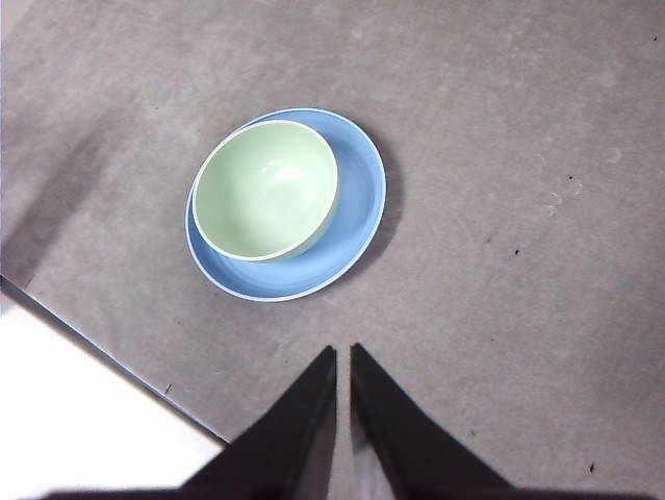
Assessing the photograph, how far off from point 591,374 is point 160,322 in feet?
1.240

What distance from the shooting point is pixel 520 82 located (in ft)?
1.474

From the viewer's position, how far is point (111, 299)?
0.487m

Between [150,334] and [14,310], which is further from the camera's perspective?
[14,310]

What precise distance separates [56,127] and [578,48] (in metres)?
0.605

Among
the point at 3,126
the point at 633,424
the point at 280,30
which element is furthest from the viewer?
the point at 3,126

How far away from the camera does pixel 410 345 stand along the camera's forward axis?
0.388 metres

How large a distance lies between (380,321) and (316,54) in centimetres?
31.7

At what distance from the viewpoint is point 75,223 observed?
0.535 meters

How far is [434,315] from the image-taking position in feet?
1.286

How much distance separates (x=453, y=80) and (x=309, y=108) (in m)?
0.152

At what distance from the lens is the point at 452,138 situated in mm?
447

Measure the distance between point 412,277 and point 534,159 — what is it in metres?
0.153

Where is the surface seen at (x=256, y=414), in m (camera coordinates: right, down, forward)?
(-0.065, 0.140, 0.404)

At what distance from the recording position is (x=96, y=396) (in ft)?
1.477

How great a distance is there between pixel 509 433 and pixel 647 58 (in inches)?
14.07

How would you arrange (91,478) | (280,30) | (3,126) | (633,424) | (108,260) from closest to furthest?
(633,424) < (91,478) < (108,260) < (280,30) < (3,126)

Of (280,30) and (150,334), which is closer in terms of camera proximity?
(150,334)

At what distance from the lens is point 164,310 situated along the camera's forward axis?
465 mm

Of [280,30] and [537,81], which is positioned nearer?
[537,81]

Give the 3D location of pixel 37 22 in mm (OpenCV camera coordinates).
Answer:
(-435, -336, 698)

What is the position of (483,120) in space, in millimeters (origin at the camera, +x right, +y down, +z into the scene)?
(144, -124, 445)

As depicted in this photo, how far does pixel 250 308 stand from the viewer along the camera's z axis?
442mm
